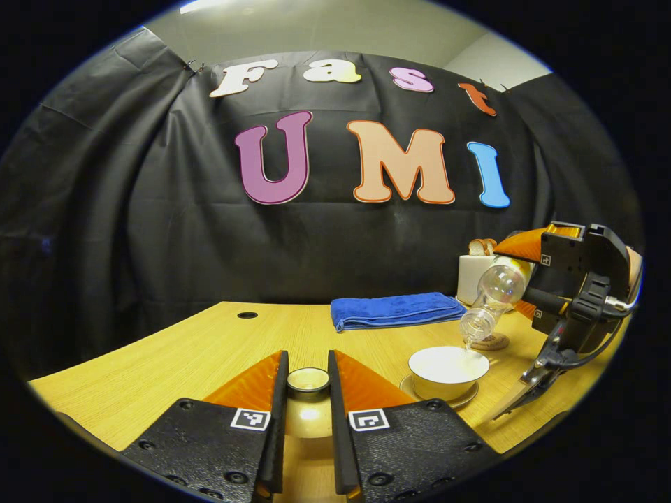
How far back from the lens is the table located at (x=199, y=348)? Measure in cm.
Answer: 27.5 cm
What's the z-distance of the point at (x=321, y=270) from the camera? Measure in cm.
Answer: 64.0 cm
how far away is the point at (x=317, y=295) from the camera in this shot
Measure in cm.
Answer: 64.6 cm
30 cm: is the point at (x=197, y=138) farther than that from the camera? True or false?
Answer: true
How far off is the point at (x=319, y=119) from whoever took this picture? Measure in cm.
Answer: 61.0 cm
Find the depth of the point at (x=247, y=297). Measure in cm.
Answer: 63.5 cm
